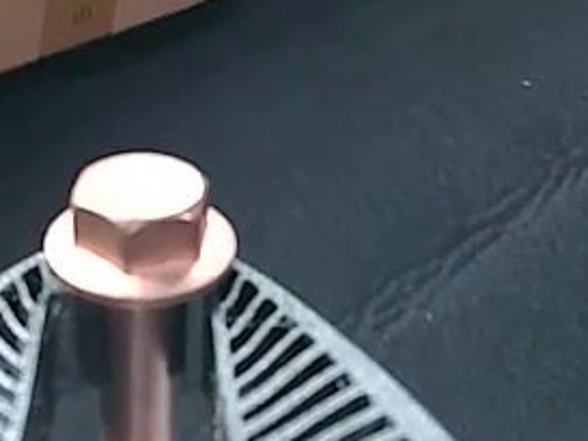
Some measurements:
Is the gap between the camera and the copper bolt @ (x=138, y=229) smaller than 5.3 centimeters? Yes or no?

no

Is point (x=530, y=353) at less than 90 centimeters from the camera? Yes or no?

yes

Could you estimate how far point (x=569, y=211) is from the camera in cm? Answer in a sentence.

It's about 48.8 centimeters away.

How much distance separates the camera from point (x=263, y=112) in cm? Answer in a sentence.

I'd estimate 46.3 centimeters.

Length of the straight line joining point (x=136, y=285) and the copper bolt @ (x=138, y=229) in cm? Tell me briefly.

0.6 centimeters or so.

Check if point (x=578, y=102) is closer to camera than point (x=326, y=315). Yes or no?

no

